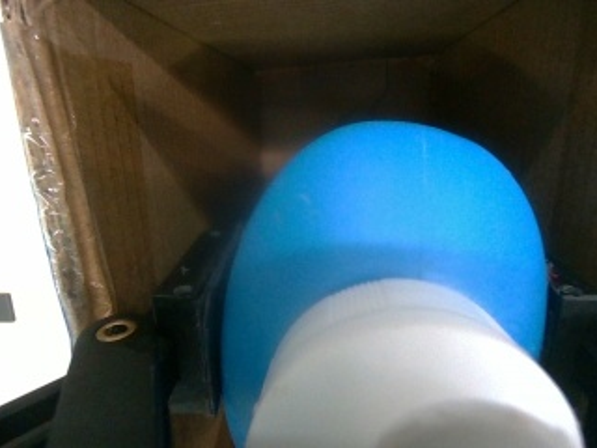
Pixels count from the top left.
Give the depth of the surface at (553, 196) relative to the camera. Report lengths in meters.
around 0.077 m
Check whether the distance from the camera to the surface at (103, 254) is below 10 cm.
yes
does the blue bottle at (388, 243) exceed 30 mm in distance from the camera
yes
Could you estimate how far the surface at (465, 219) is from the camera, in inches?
around 2.7 in
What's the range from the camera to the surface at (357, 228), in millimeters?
around 68 mm
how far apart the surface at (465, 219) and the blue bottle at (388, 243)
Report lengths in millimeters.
around 14 mm
